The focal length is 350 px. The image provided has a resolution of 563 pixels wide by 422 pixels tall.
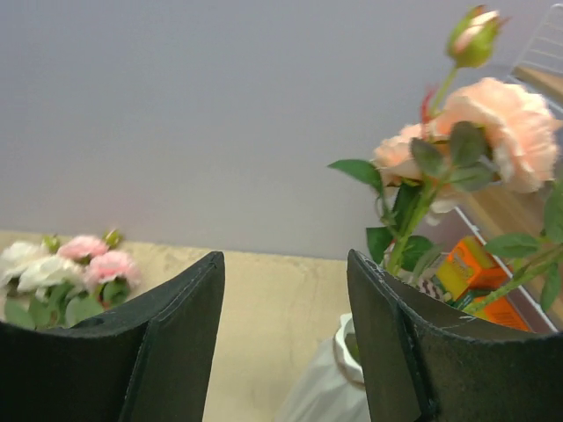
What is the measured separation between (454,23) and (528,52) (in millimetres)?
91

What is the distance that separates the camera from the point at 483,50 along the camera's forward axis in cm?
19.8

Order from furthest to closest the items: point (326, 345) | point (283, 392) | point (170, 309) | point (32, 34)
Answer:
1. point (283, 392)
2. point (32, 34)
3. point (326, 345)
4. point (170, 309)

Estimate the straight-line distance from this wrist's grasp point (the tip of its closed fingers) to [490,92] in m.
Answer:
0.159

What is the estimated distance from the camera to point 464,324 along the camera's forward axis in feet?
0.226

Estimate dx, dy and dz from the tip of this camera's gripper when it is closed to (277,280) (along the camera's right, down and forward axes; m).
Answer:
(-0.018, 0.097, 0.467)

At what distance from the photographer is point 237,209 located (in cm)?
58.0

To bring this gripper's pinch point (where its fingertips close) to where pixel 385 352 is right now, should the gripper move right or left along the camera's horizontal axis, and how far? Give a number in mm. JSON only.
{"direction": "right", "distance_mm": 27}

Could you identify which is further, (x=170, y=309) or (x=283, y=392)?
(x=283, y=392)

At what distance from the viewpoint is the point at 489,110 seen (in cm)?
19.4

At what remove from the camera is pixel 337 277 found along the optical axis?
2.151 feet

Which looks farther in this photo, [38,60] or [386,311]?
[38,60]

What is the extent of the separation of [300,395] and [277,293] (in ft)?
0.844

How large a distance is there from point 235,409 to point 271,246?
28.3 centimetres

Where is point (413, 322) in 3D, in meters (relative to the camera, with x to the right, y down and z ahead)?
(0.026, 0.022, 0.073)

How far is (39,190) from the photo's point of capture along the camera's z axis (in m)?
0.517

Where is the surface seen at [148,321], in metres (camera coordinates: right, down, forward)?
(-0.030, 0.022, 0.073)

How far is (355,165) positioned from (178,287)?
0.580ft

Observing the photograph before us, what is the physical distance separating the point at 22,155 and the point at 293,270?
0.455 metres

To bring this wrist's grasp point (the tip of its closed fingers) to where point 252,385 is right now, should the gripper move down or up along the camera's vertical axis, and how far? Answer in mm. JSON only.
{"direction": "down", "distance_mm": 214}

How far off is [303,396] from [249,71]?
0.374 metres

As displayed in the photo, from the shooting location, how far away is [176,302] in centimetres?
8.8

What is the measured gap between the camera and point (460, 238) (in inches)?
25.38

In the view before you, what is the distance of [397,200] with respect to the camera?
10.02 inches

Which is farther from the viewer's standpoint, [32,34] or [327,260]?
[327,260]

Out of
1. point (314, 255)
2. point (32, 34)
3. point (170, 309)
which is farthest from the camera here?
point (314, 255)

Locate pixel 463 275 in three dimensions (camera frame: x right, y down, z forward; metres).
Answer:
(0.309, 0.105, 0.608)
